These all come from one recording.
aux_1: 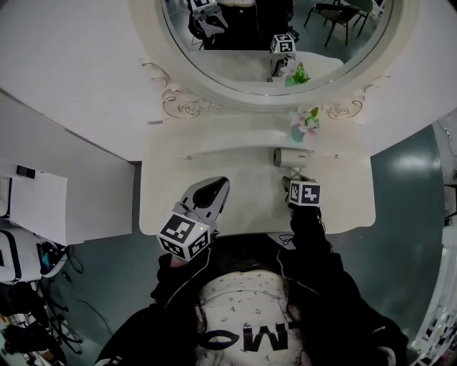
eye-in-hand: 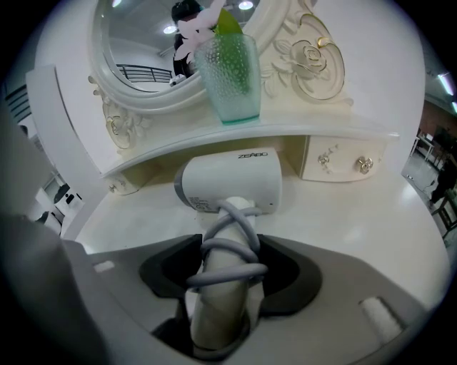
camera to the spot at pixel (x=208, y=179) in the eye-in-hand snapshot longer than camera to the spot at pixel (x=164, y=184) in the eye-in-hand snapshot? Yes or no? No
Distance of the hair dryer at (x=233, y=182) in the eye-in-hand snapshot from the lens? About 10.1cm
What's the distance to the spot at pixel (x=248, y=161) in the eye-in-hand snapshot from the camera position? About 10.4cm
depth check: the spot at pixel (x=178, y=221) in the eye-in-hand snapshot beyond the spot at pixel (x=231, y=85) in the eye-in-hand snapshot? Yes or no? Yes
